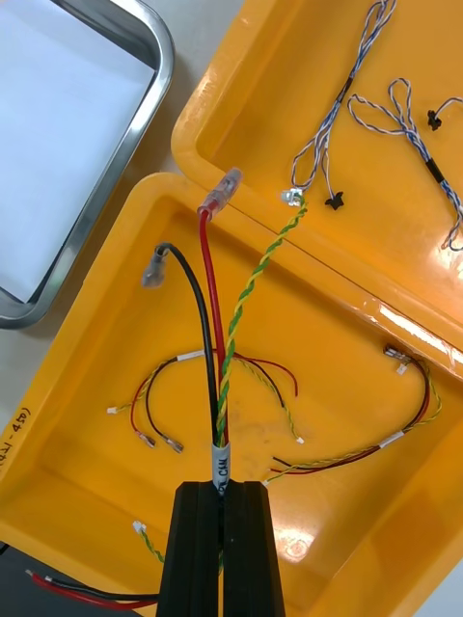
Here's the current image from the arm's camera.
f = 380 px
Of point (354, 389) and point (278, 80), the camera is closer to point (278, 80).
From where the picture was taken, point (232, 303) is about 12.5 inches away.
In camera coordinates, point (16, 272) has a depth of 12.5 inches.
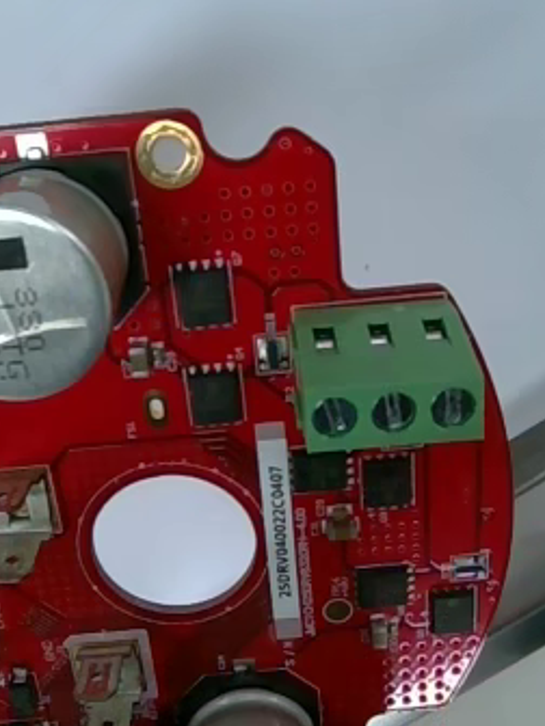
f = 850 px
Of point (357, 284) and point (96, 506), the camera is closer to point (96, 506).
From where the picture was taken, point (46, 14) is about 5.2 inches away.
In camera coordinates, point (126, 409) has a depth of 3.6 inches.
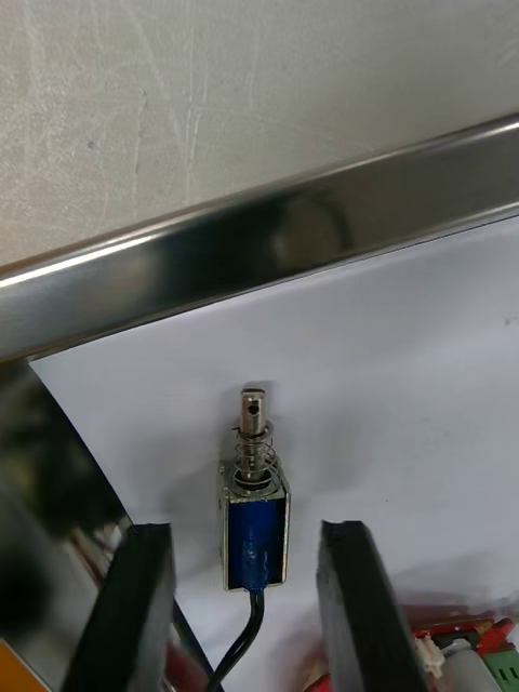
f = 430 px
Of point (171, 666) and point (155, 135), the camera is closer to point (155, 135).
From where the picture was taken, point (34, 641) is about 3.5 inches away.
In camera coordinates, point (364, 268) has a depth of 3.5 inches.
